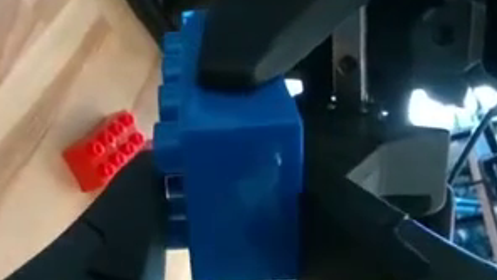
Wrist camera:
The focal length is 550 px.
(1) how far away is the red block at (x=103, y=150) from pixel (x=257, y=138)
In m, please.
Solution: 0.286
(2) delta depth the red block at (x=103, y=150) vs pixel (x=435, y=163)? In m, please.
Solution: 0.198
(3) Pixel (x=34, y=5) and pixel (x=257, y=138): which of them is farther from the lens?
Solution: pixel (x=34, y=5)
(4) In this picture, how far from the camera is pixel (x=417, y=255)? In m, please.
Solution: 0.072
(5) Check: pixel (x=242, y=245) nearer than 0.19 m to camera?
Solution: yes
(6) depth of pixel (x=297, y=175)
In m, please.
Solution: 0.088
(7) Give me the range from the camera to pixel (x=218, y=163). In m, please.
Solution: 0.086
